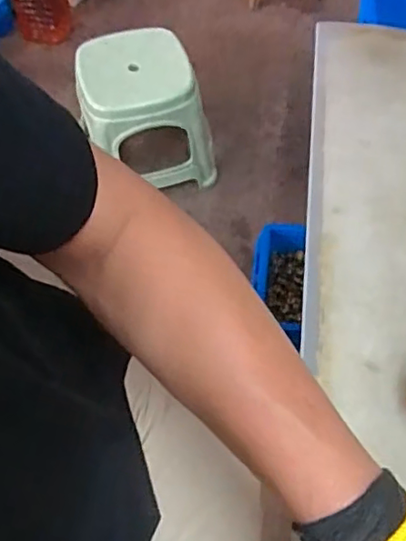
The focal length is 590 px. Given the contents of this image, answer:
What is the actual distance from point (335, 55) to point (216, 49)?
138.6cm

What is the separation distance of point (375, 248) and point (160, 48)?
954 millimetres

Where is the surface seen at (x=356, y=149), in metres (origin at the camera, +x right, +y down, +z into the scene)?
(0.142, -0.113, 0.534)

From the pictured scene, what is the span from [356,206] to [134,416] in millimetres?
259

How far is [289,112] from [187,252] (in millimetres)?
1447

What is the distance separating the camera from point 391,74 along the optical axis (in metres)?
0.574

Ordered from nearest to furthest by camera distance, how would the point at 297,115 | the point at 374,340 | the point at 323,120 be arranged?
the point at 374,340 < the point at 323,120 < the point at 297,115

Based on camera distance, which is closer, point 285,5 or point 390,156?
point 390,156

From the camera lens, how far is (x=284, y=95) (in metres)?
1.719

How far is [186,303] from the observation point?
0.324 metres

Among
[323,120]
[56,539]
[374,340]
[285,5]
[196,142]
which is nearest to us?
[56,539]

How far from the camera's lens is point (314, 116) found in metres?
0.553

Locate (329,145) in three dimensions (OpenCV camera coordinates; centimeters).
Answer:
(11.8, -11.7, 53.8)

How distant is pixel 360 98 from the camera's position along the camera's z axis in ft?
1.836

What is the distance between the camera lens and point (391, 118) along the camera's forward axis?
0.543 metres

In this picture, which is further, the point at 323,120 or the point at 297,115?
the point at 297,115

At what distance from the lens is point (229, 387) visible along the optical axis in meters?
0.305

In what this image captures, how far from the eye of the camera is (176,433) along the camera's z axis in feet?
1.606

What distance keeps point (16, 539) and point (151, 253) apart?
200mm

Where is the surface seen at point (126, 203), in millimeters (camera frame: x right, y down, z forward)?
(-43, -38, 334)

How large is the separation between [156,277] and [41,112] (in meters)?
0.105

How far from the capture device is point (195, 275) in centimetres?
33.0
